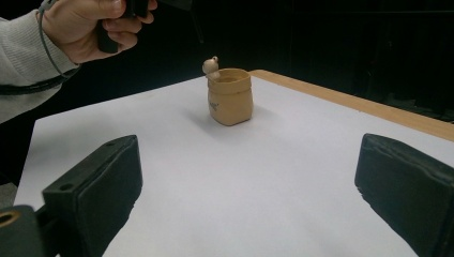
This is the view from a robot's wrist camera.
Query: Give me the width of the tan pot, please. Answer in inches. A rough figure will do.
Result: 3 inches
